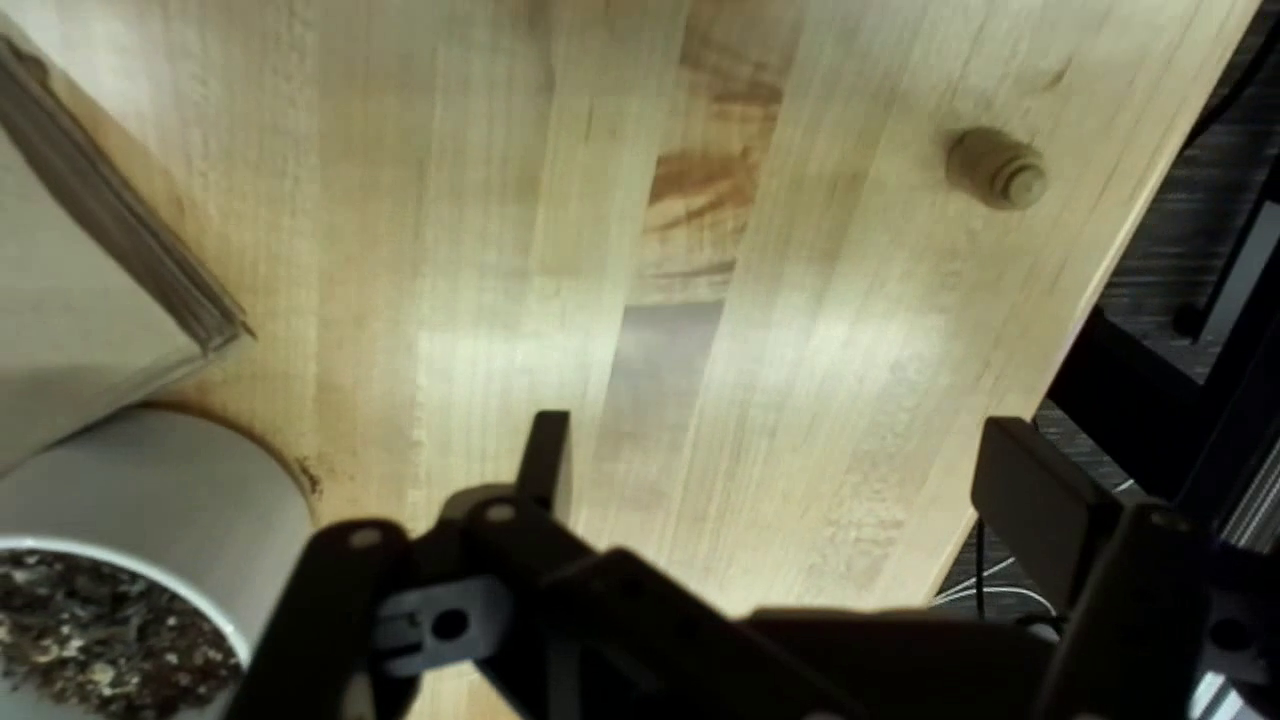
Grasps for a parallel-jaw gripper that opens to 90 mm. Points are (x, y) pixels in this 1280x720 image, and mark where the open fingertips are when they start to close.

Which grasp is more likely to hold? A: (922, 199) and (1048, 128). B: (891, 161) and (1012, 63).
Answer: A

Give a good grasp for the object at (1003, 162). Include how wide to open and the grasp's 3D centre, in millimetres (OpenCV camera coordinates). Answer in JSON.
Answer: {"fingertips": [[939, 228], [1032, 87]], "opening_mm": 37, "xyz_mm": [83, -48, 178]}

